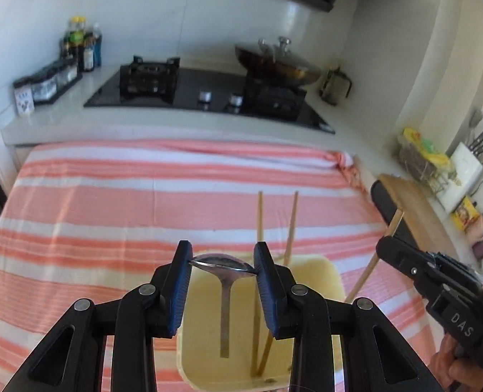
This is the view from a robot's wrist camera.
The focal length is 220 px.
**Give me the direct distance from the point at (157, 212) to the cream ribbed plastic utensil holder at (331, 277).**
approx 27.9 cm

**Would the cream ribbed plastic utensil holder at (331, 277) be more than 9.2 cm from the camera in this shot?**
Yes

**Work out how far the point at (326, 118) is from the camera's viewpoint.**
The point at (326, 118) sits about 75.3 cm away.

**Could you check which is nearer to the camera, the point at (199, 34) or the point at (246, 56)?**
I'd say the point at (246, 56).

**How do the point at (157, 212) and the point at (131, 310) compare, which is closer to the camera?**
The point at (131, 310).

